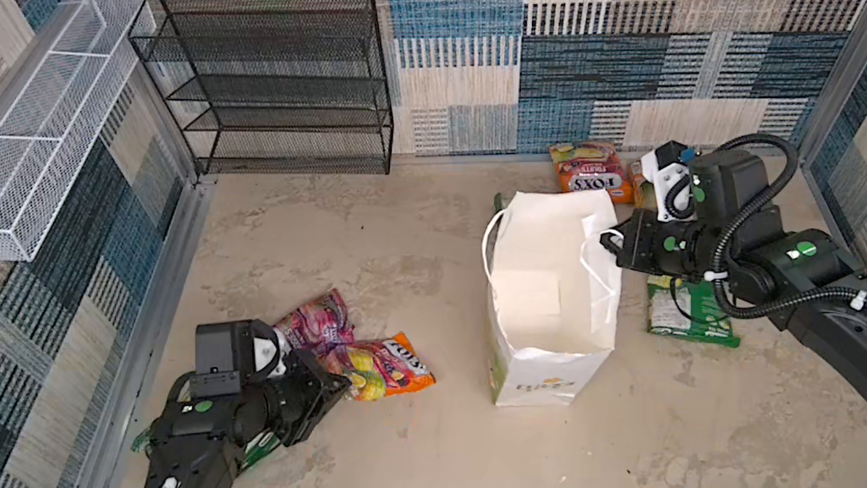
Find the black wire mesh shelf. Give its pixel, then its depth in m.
(263, 80), 1.135 m
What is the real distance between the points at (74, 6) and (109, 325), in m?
0.469
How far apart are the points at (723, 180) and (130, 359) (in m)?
0.923
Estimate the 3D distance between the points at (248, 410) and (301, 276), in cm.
46.7
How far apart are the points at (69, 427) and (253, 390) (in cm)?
38.9
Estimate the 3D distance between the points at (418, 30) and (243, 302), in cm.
53.1
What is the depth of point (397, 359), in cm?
90.9
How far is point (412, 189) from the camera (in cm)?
120.4
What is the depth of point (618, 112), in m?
1.222
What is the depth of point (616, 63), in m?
1.137
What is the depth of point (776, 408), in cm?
92.2
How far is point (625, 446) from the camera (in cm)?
88.4
